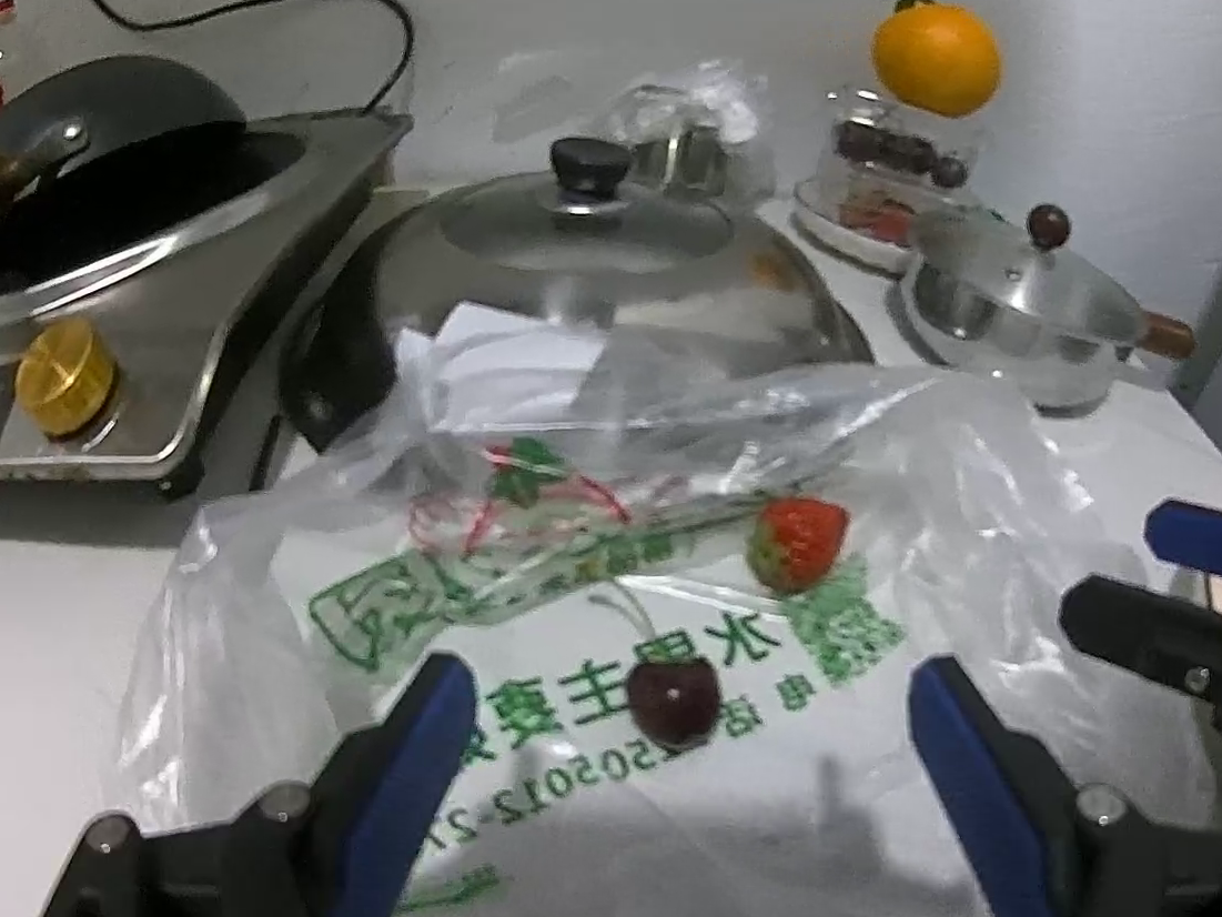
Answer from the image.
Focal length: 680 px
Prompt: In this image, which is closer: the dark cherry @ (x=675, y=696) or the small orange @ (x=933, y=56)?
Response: the dark cherry

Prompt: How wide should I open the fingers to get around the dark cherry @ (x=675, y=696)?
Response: roughly 0.026 meters

